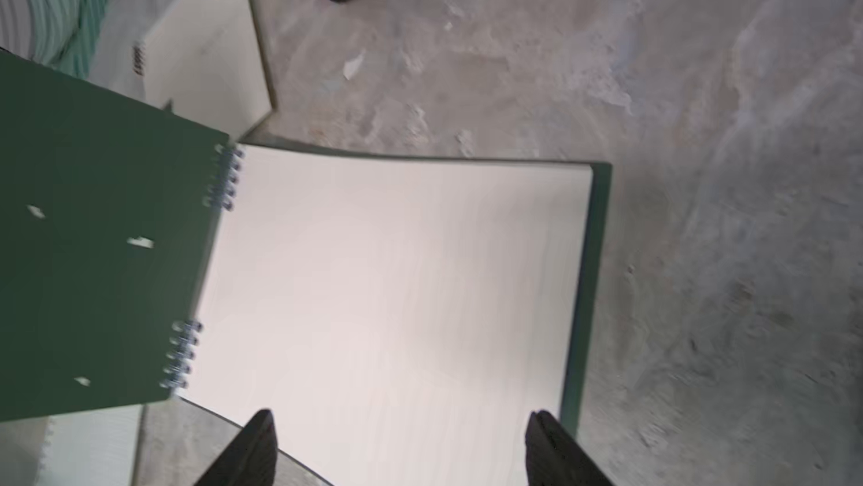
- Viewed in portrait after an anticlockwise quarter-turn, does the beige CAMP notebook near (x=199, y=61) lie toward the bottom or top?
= bottom
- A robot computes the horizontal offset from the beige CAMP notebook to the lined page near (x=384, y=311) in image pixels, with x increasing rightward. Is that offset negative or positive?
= positive
